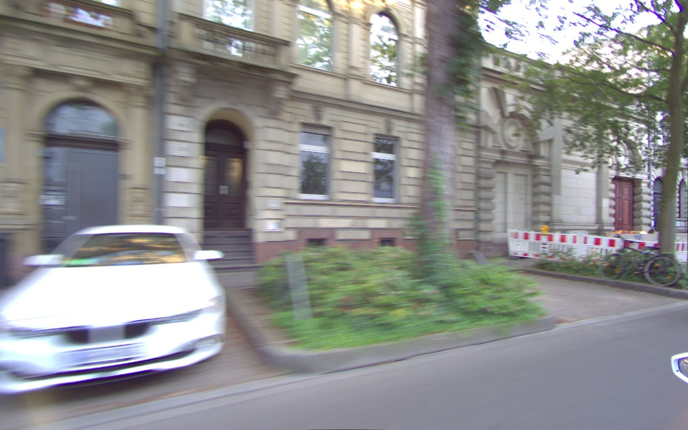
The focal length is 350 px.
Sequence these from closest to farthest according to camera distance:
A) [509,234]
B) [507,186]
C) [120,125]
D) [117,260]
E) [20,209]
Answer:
[117,260] → [20,209] → [120,125] → [509,234] → [507,186]

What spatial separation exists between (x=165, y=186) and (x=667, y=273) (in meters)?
12.1

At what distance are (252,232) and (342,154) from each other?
11.6ft

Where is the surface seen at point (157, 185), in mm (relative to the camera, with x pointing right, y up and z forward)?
(-4585, 756, 8536)

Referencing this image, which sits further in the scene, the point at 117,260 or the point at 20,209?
the point at 20,209

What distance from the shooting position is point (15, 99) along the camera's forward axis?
7205 millimetres

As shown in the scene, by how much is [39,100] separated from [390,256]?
26.5 feet

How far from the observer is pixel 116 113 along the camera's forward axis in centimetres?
821

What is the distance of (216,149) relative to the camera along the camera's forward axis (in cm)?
1056

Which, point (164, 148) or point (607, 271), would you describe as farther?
point (607, 271)

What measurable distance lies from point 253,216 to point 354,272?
5.25 meters

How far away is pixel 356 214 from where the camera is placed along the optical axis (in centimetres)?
1110

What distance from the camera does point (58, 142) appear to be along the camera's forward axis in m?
7.87

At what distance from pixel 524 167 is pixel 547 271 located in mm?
6392

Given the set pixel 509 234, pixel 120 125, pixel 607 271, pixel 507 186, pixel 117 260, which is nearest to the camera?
pixel 117 260

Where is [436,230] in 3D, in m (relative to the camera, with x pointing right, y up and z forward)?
(1.29, -0.18, 5.06)

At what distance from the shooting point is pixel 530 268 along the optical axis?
1073 cm

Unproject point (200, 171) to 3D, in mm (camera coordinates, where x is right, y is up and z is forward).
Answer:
(-4311, 1298, 10424)

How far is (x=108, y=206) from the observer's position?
835 centimetres

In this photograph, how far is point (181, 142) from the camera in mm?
8592

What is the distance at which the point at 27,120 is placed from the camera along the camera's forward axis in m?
7.41

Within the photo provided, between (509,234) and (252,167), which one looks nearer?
(252,167)

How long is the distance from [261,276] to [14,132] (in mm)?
5821
